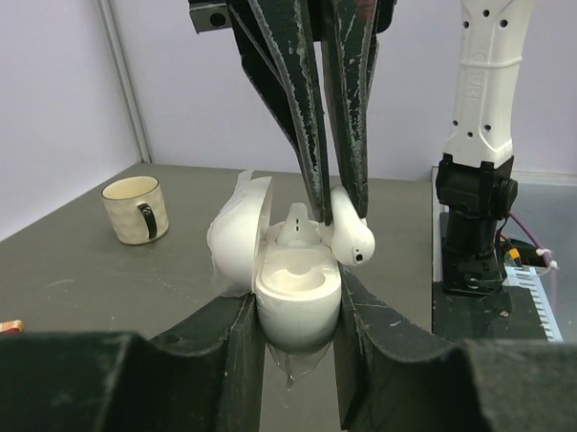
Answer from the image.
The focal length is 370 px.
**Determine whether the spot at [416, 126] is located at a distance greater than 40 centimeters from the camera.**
Yes

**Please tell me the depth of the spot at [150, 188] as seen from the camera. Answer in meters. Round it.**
I'd say 0.61 meters.

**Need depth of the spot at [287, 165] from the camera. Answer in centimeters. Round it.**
Roughly 89 centimeters.

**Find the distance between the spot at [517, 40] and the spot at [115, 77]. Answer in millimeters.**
Estimated: 850 millimeters.

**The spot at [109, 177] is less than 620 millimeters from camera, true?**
No

